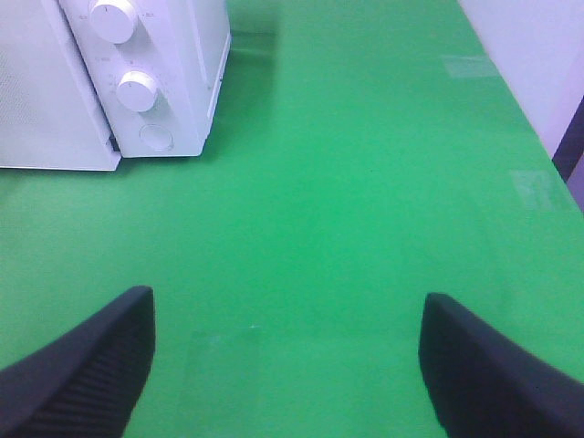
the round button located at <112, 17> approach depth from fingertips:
0.323 metres
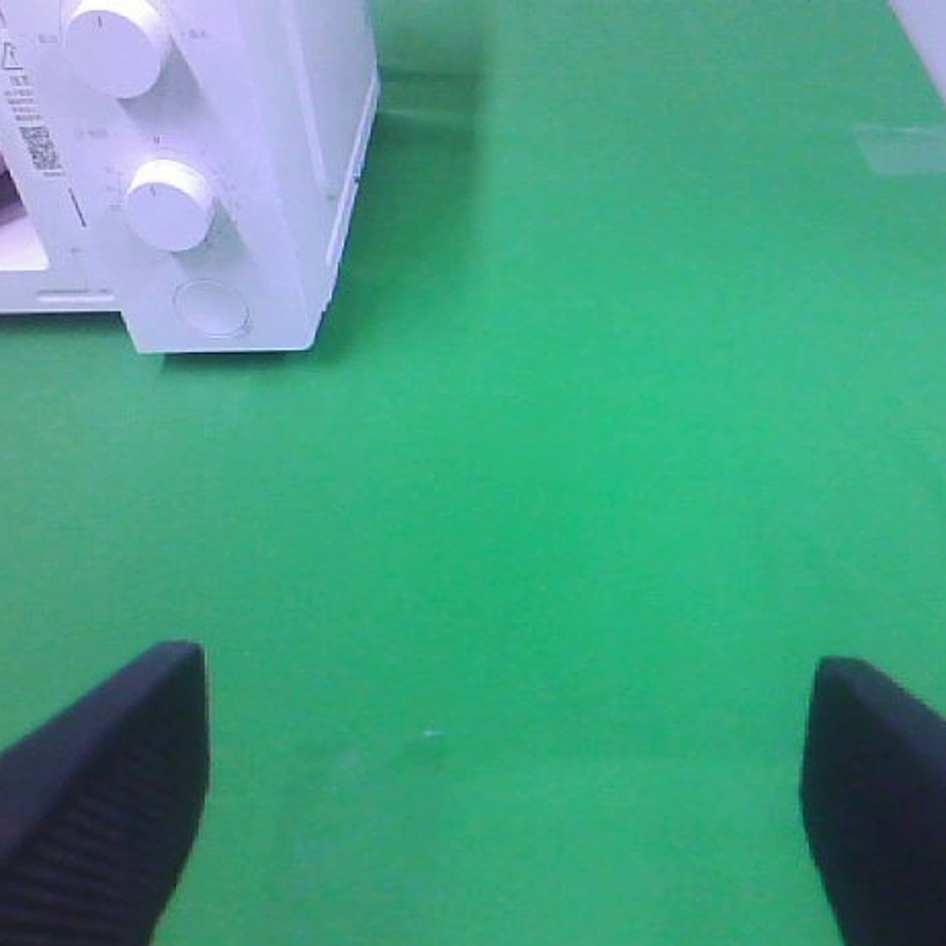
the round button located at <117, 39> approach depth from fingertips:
0.323 metres
